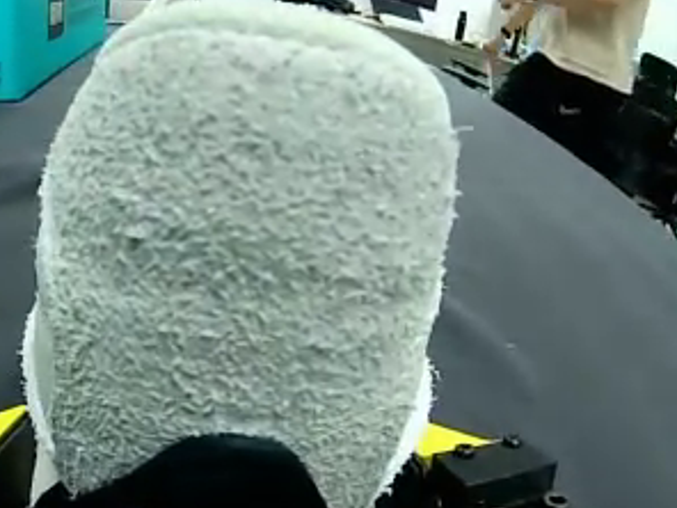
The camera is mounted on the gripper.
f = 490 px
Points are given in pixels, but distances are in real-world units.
Compute the norm of the vector from the point at (595,186) to the point at (456,58). 92.1 inches
Along the viewing direction, how far away is the point at (332,415)? 2.5 inches
Is it the case that the point at (419,21) lies farther from the camera than the point at (344,42)? Yes
In terms of depth, which comes first from the camera: the point at (58,360) or the point at (456,58)? The point at (58,360)
depth of the point at (595,186) 20.0 inches
Please report the distance between the lens and the point at (540,268). 11.3 inches
